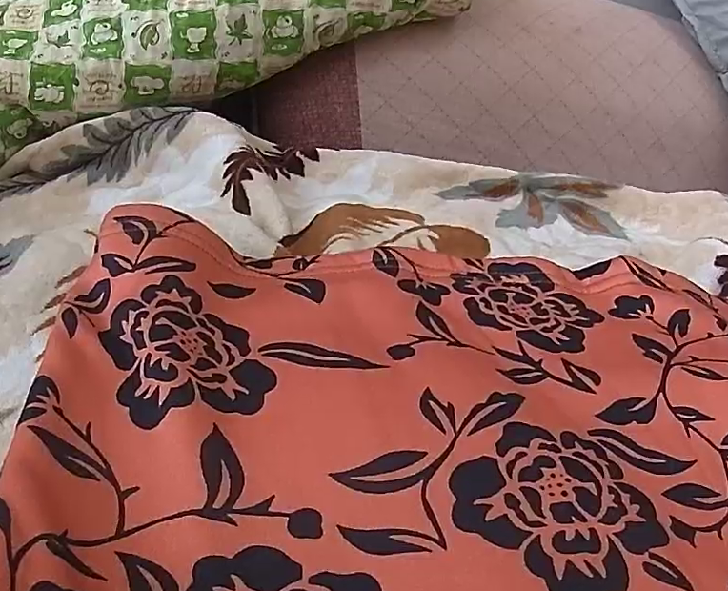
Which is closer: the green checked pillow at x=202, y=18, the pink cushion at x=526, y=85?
The green checked pillow
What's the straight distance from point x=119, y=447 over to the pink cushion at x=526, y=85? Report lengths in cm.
51.8cm
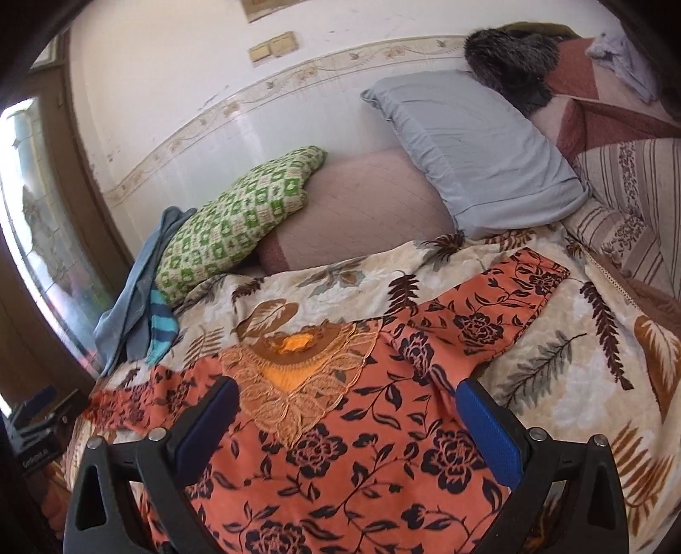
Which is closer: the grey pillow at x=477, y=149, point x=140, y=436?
Point x=140, y=436
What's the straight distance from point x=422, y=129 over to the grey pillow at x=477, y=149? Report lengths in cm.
13.2cm
